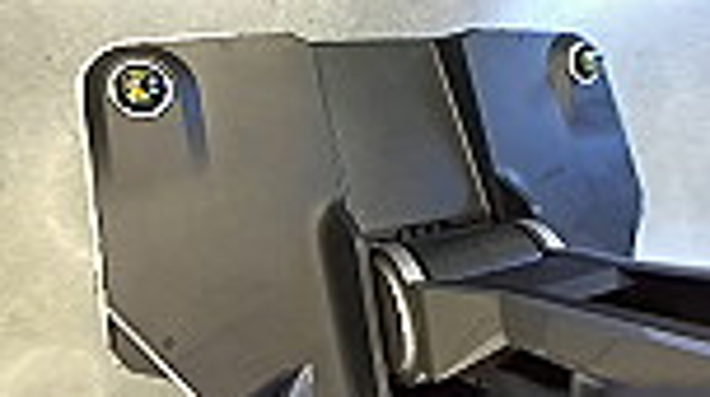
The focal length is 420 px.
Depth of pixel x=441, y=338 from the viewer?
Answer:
About 332 millimetres
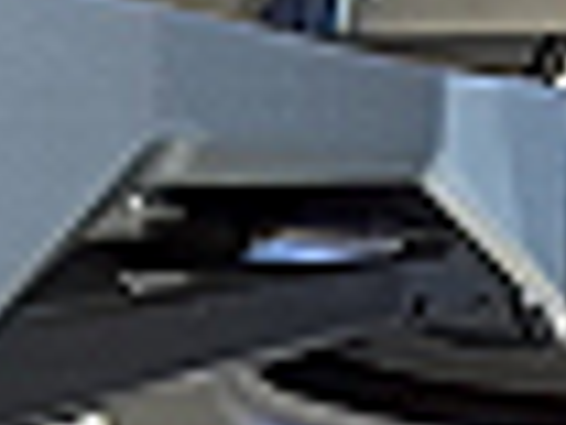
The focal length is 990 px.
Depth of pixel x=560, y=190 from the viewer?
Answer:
About 319 millimetres
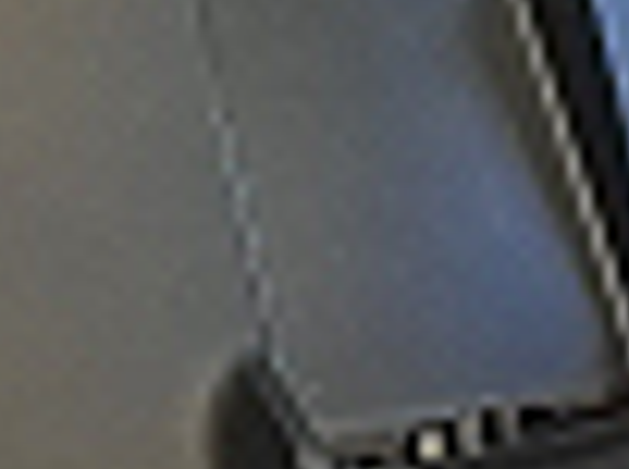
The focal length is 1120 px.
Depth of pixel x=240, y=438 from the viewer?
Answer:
About 413 millimetres
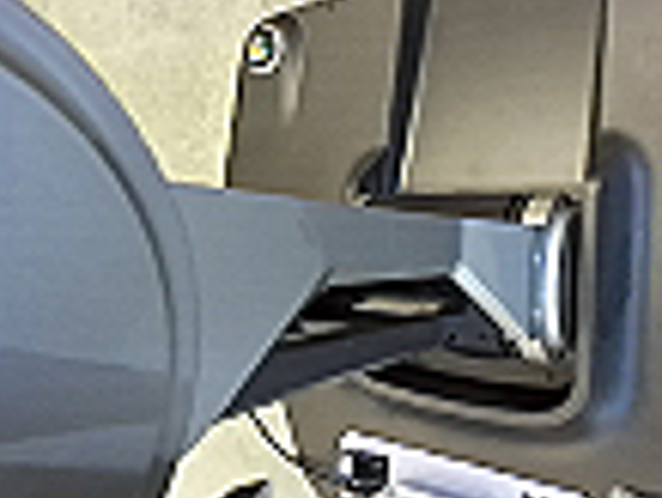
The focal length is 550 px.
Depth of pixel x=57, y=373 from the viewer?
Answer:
About 108 millimetres
